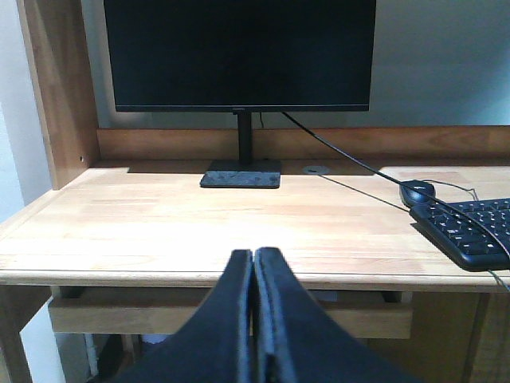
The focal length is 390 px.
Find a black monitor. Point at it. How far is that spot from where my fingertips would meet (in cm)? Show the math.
Where the fingertips would meet: at (256, 276), depth ≈ 12.0 cm
Black monitor: at (240, 52), depth ≈ 81.3 cm
Ahead = object depth - fingertip depth = 81.3 - 12.0 = 69.3 cm
Right of the fingertips ≈ -3.2 cm
Down from the fingertips ≈ -29.0 cm
Distance = √(ahead² + right² + down²) = √(69.3² + (-3.2)² + (-29.0)²) = 75.2 cm
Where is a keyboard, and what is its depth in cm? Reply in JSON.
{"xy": [470, 231], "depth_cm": 59.2}
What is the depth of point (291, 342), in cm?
6.8
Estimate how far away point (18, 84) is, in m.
0.802
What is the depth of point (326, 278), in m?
0.538
